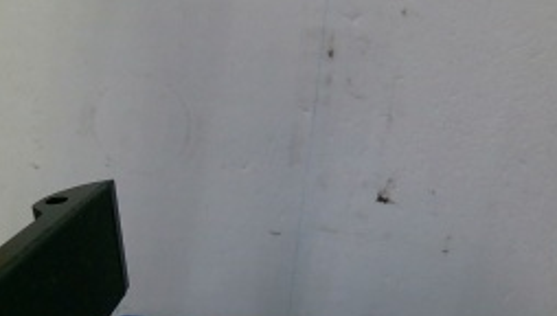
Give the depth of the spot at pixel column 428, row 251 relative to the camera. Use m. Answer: 0.239m
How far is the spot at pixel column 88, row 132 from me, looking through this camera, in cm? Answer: 24.9cm
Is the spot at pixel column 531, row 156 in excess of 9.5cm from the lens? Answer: Yes
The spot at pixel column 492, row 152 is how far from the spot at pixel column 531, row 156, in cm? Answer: 2.0cm
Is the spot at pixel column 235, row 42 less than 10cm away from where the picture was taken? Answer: No
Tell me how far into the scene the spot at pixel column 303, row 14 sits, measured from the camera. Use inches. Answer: 9.1in
